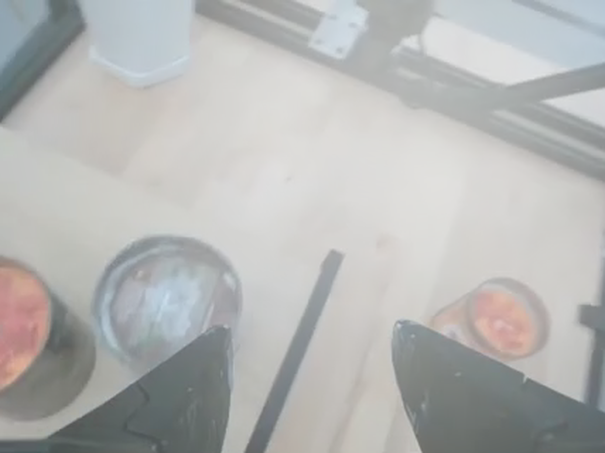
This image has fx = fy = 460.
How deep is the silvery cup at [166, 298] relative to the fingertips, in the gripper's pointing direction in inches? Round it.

I'd say 5 inches.

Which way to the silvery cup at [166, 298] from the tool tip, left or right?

Left, no doubt.

